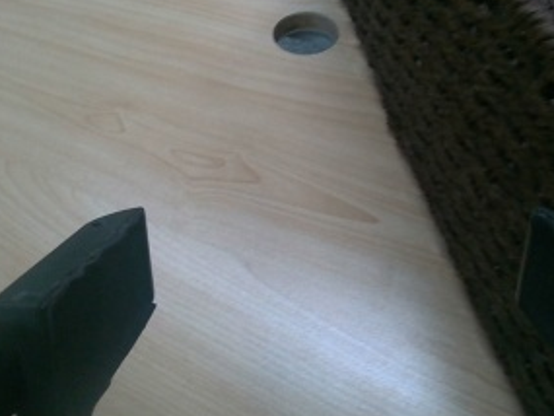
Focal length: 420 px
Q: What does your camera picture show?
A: It shows a light wood-grain surface with a round hole in it, a dark brown woven-looking object along the right side, and dark gripper fingers at the edges.
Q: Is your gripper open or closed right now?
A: It's open.
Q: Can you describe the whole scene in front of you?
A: I'm looking at a pale wood-grain surface with a round hole near the top and a patch of light reflecting off it lower down. A dark brown object with a coarse, woven-looking texture runs along the right side. My dark gripper fingers are at the left and right edges, with nothing held between them.
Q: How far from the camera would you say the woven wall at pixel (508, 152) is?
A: 0.149 m.
